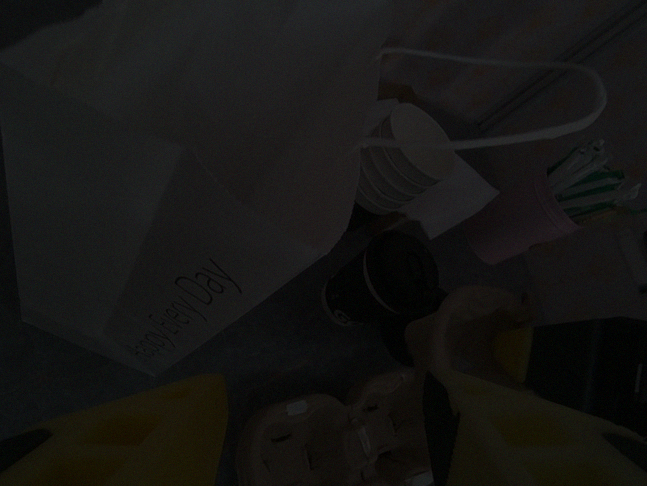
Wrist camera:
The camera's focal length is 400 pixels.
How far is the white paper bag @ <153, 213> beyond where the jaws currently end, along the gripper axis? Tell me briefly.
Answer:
Approx. 0.074 m.
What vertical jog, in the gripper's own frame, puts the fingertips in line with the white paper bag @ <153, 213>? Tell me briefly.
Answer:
Approximately 0.016 m up.
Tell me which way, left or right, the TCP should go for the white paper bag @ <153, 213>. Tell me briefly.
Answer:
left
